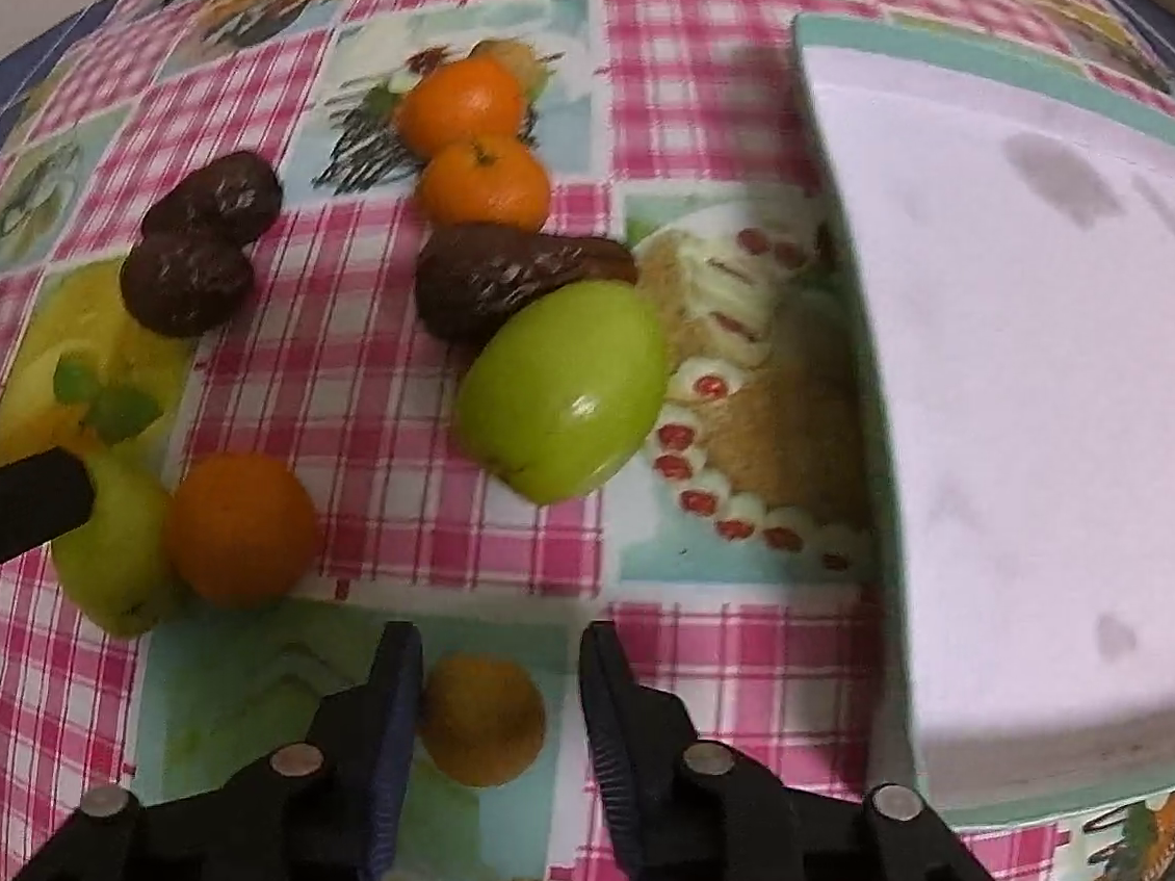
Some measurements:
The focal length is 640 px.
With the camera looking straight north, which compass direction, east or west, leads from the dark brown fruit at (186, 285) toward the green apple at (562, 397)?
east
In a 1x2 grid whose cells are indexed by increasing x, which cell contains the dark brown fruit at (186, 285), column 1 or column 0?
column 0
If the photo is flipped horizontally, on which side of the orange at (238, 539) would the green apple appear: left or right?
left
If x increases rightward in the image, is the image x of the small brownish-yellow round fruit at (481, 707) minus the image x of the orange at (238, 539) positive or negative?
positive
